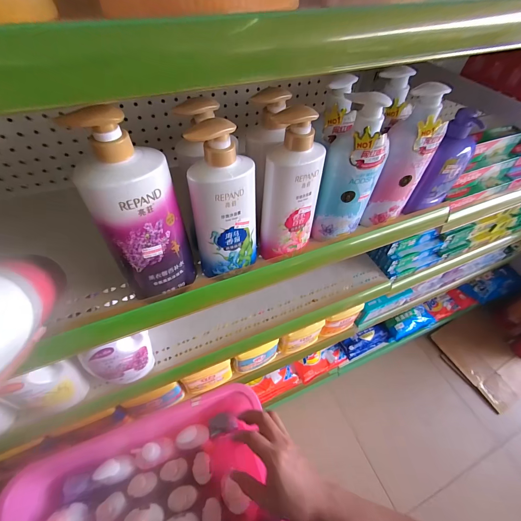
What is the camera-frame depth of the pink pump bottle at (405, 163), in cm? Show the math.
Opposite edges: (443, 83), (367, 226)
Real span across the view ≈ 25.7 cm
Span in the image = √((443 - 367)² + (226 - 83)²) = 162 px
Focal length ≈ 270 px
Depth = focal length · real span / span in the image = 270 · 25.7 / 162 = 42.8 cm
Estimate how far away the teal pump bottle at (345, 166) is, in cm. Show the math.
Opposite edges: (378, 91), (326, 239)
Real span across the view ≈ 24.1 cm
Span in the image = √((378 - 326)² + (239 - 91)²) = 157 px
Depth = focal length · real span / span in the image = 270 · 24.1 / 157 = 41.4 cm
